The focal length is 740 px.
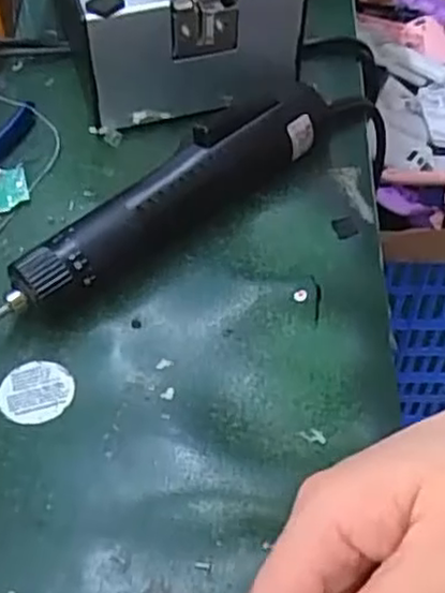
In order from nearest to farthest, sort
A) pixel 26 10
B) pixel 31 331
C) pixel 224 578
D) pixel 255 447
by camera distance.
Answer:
pixel 224 578
pixel 255 447
pixel 31 331
pixel 26 10

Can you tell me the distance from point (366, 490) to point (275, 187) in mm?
218

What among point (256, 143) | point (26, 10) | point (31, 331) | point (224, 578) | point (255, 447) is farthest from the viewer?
point (26, 10)

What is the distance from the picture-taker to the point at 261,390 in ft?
1.11

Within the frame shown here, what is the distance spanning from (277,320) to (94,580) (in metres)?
0.15

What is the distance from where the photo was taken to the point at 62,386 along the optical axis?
1.100 feet

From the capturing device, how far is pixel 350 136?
43.8 centimetres

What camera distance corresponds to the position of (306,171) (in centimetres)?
41.8

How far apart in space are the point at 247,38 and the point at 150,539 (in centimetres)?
27.5

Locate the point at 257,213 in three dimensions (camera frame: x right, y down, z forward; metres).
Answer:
(0.019, -0.045, 0.402)

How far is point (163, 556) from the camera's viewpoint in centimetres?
29.1

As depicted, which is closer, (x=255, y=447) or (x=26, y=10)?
(x=255, y=447)

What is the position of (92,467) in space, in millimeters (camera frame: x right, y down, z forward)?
(-55, 72, 308)

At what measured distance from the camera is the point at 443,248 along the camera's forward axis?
30.88 inches

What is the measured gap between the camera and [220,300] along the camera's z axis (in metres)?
0.36

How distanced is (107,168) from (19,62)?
4.60 inches

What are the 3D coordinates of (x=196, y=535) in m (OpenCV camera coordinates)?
(-0.010, 0.096, 0.295)

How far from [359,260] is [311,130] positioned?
0.08 metres

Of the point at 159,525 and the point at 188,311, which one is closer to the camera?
the point at 159,525

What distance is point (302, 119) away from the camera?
40.1cm

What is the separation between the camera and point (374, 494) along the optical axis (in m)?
0.23

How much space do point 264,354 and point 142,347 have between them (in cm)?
5.8

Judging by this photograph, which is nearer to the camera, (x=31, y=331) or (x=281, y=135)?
(x=31, y=331)
